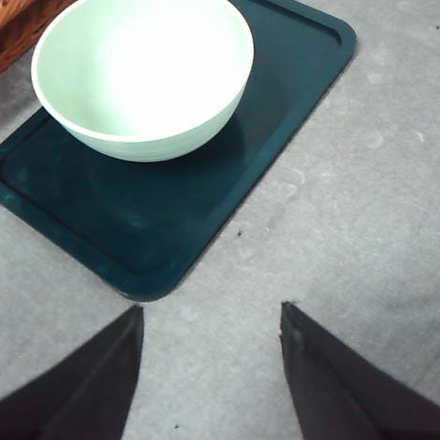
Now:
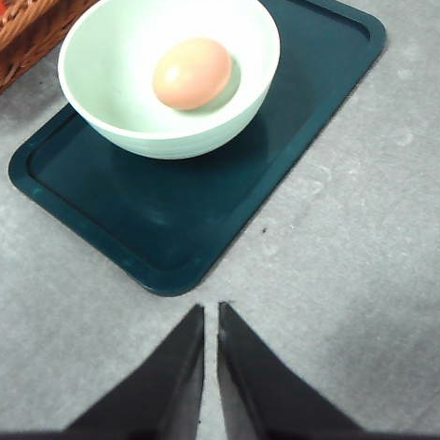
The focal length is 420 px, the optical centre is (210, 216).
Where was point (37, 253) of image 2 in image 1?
[10, 260]
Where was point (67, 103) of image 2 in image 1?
[40, 107]
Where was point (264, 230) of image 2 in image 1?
[239, 233]
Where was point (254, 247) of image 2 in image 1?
[230, 250]
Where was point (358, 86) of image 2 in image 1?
[330, 90]
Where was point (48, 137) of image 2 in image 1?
[20, 142]
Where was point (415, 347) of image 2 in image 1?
[387, 345]
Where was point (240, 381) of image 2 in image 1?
on the gripper
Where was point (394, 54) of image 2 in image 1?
[365, 59]
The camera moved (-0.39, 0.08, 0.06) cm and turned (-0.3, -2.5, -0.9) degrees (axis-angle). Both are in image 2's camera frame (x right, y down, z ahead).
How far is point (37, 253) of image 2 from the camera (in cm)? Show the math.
Same point in image 1: (10, 260)
Lens distortion: small
With the camera's turn undone = (10, 260) rotated by (0.3, 2.5, 0.9) degrees = (32, 254)
Disparity in x = 32 - 37 = -5 px, too small to triangulate
Depth by eye ≈ 27.3 cm
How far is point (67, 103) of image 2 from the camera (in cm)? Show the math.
Same point in image 1: (40, 107)
Lens distortion: small
With the camera's turn undone = (40, 107) rotated by (0.3, 2.5, 0.9) degrees = (62, 104)
Disparity in x = 62 - 67 = -5 px, too small to triangulate
Depth by eye ≈ 32.2 cm
